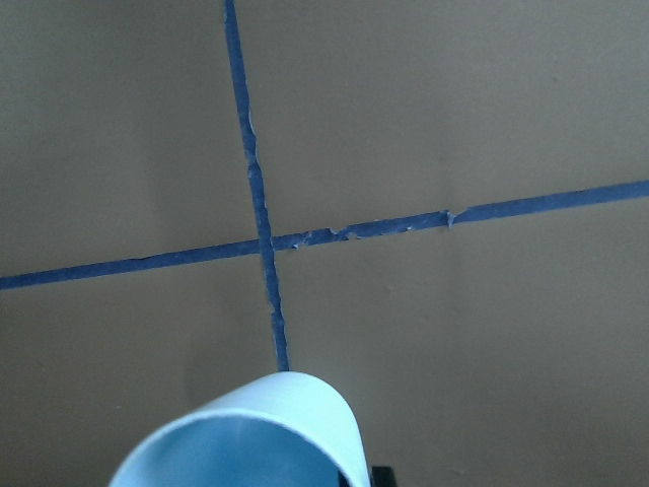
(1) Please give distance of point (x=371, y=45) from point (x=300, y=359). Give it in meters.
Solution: 0.218 meters.
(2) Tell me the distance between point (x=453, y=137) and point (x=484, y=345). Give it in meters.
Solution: 0.136 meters.
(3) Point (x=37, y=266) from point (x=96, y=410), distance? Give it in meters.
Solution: 0.121 meters.
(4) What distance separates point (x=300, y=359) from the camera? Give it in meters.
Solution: 0.327 meters.
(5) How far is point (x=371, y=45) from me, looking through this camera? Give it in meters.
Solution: 0.311 meters.
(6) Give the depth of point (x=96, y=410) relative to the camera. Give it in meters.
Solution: 0.359 meters.
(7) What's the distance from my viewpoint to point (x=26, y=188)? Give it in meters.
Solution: 0.365 meters.
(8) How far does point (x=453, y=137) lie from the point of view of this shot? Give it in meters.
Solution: 0.303 meters.
